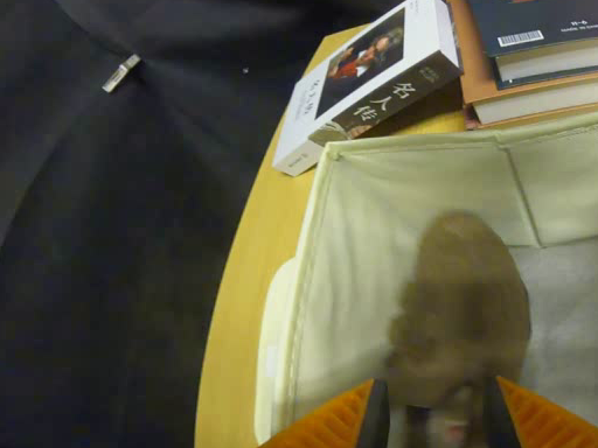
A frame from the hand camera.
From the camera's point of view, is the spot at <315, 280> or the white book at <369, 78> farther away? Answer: The white book at <369, 78>.
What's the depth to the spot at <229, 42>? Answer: 763 millimeters.
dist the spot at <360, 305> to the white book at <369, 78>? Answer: 273 millimeters.
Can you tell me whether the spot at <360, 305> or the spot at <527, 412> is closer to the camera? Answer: The spot at <527, 412>.
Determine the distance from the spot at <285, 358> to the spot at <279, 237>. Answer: 316 millimeters.
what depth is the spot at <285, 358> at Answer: 153 millimeters.
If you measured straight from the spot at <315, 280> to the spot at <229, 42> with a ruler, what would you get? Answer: 782 millimeters.
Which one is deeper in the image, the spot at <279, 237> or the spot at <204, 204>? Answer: The spot at <204, 204>.
